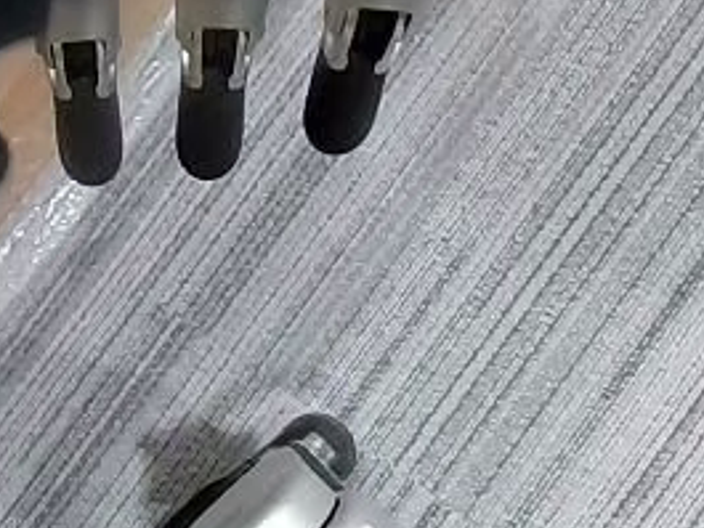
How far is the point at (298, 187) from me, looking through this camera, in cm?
approx. 61.0 cm
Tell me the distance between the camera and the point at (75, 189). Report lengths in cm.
approx. 59.0 cm
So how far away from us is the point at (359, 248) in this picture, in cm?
approx. 60.9 cm
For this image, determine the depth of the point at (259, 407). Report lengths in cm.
approx. 58.0 cm
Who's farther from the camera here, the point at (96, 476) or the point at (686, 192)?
the point at (686, 192)
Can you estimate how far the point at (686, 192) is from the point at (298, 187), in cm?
approx. 27.7 cm
